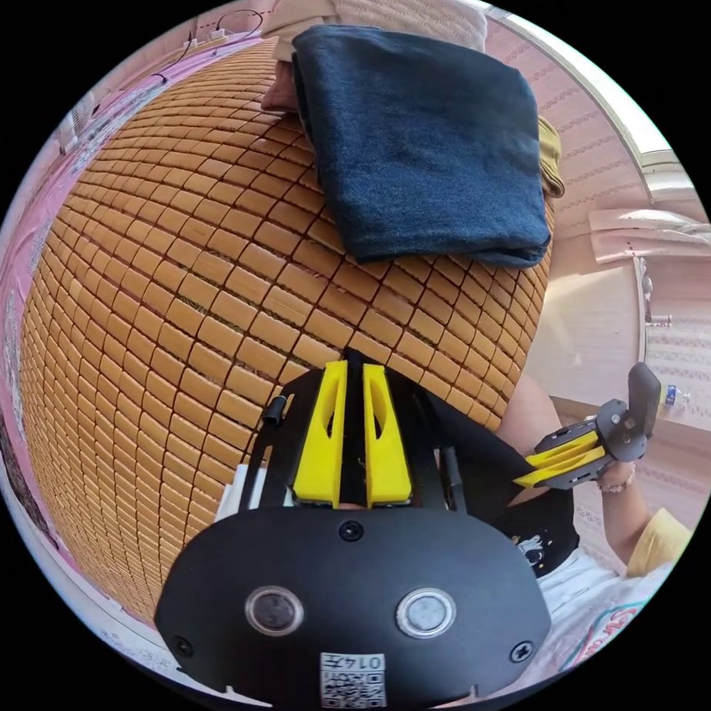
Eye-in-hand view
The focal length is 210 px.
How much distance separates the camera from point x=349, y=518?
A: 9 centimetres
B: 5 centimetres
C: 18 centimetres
B: 5 centimetres
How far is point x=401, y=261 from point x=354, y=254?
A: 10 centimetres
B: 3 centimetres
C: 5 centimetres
C: 5 centimetres
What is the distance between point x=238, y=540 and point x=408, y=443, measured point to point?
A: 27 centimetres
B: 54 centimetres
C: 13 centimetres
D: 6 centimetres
D: 6 centimetres
